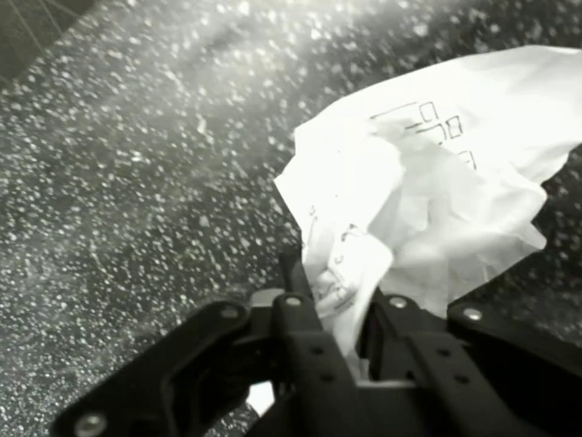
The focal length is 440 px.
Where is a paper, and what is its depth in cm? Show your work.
Pixel: (427, 155)
Opposite edges: (408, 74), (489, 278)
Apparent size = sqrt((489 - 408)^2 + (278 - 74)^2) = 219 px
Real size ≈ 7.4 cm
Distance = focal length * real size / apparent size = 440 * 7.4 / 219 = 14.9 cm
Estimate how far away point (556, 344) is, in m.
0.108
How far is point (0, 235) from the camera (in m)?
0.230
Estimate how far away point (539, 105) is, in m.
0.133
